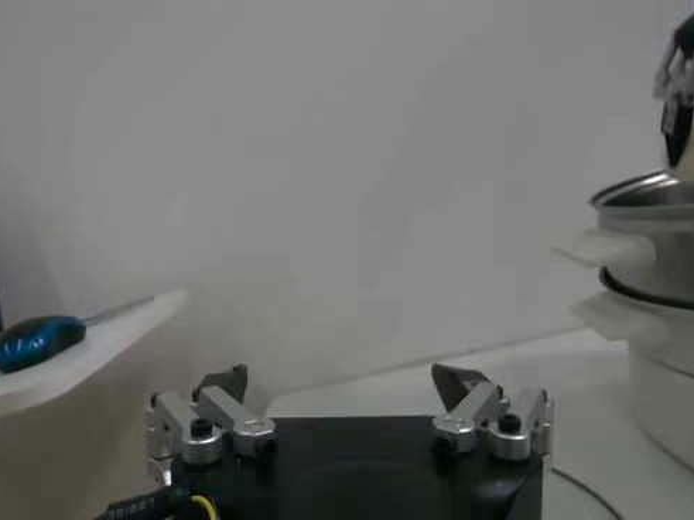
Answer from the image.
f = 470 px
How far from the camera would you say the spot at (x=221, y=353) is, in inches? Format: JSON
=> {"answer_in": 28.9}
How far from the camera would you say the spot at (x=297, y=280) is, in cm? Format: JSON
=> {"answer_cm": 70.9}
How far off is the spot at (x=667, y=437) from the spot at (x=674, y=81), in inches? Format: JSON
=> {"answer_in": 11.4}
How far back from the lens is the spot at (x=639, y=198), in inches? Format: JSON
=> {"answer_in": 18.6}
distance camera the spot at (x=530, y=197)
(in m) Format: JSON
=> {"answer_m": 0.678}
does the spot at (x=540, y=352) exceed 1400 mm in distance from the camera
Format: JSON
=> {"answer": false}
